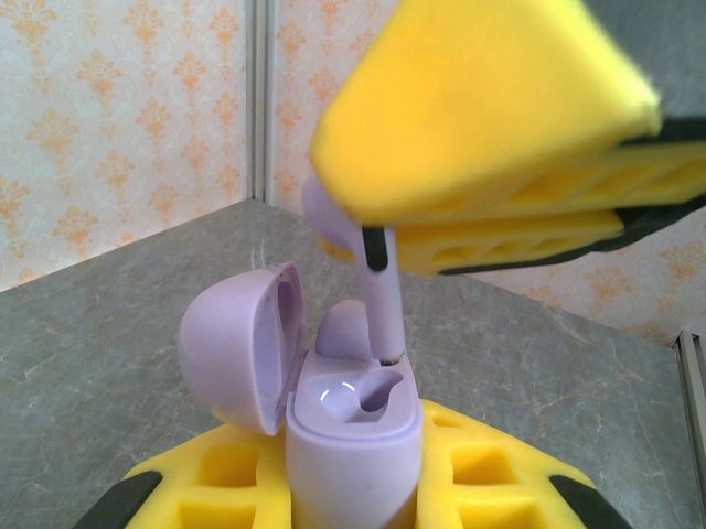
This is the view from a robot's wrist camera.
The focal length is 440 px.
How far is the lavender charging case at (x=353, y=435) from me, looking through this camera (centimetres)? 5.5 cm
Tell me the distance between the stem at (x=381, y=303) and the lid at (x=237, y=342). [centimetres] 2.2 cm
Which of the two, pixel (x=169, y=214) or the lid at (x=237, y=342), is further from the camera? pixel (x=169, y=214)
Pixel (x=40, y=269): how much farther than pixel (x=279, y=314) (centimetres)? 47.5 cm
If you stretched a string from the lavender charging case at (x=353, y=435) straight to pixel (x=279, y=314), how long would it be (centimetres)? 2.8 cm
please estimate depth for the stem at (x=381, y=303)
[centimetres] 6.5 cm
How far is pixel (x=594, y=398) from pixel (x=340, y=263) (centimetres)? 35.7 cm
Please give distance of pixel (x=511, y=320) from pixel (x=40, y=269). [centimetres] 61.0 cm
